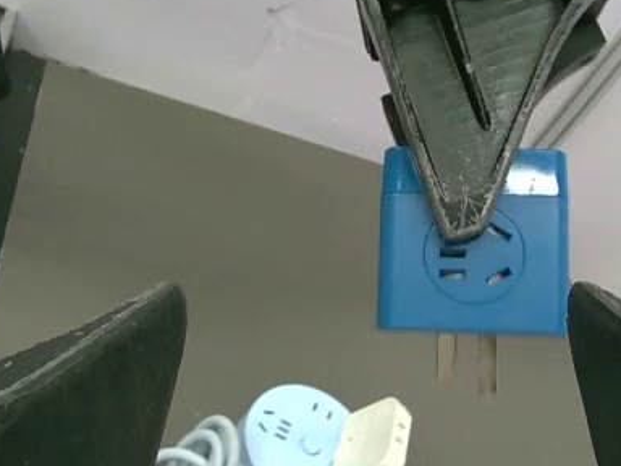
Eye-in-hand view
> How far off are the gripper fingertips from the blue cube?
5.7 cm
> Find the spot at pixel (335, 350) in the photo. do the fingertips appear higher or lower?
higher
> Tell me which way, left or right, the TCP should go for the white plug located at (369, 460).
left
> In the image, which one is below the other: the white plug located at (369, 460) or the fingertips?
the white plug located at (369, 460)
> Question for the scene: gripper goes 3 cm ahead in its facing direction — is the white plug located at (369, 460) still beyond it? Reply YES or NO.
YES
